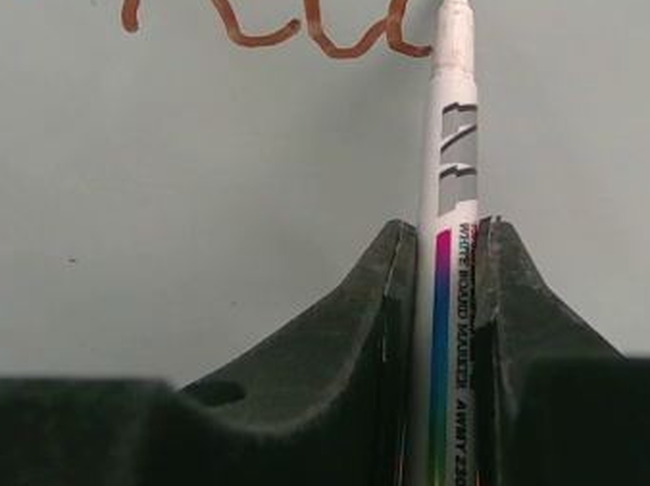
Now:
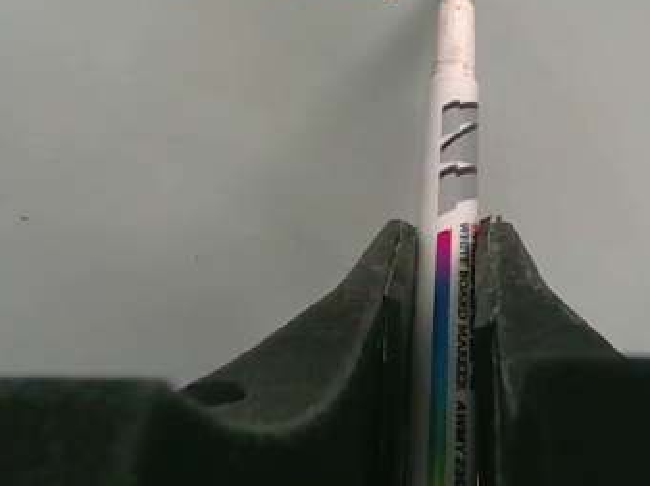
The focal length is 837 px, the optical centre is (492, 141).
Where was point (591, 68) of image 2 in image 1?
[622, 138]
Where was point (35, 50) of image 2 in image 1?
[103, 105]
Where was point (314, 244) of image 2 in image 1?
hidden
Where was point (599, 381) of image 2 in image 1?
on the gripper
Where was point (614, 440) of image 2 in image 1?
on the gripper
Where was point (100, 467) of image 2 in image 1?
on the gripper
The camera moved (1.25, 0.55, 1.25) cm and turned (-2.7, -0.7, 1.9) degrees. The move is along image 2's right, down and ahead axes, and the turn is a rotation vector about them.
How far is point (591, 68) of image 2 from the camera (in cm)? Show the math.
Match in image 1: (622, 138)
Lens distortion: small
With the camera's turn undone = (622, 138) rotated by (2.7, 0.7, -1.9) degrees = (632, 94)
Disparity in x = 632 − 591 = 41 px
Pixels from centre = 632 − 492 = 140 px
Depth = (focal length × move right − pixels from centre × move ahead) ÷ disparity = (837 × 1.25 − 140 × 1.25) ÷ 41 = (1046.25 − 175) ÷ 41 = 871.25 ÷ 41 = 21.2 cm
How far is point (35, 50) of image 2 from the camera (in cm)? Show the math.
Match in image 1: (103, 105)
Lens distortion: small
With the camera's turn undone = (103, 105) rotated by (2.7, 0.7, -1.9) degrees = (113, 78)
Disparity in x = 113 − 35 = 78 px
Pixels from centre = 113 − 492 = -379 px
Depth = (focal length × move right − pixels from centre × move ahead) ÷ disparity = (837 × 1.25 − (-379) × 1.25) ÷ 78 = (1046.25 − (-473.75)) ÷ 78 = 1520 ÷ 78 = 19.5 cm
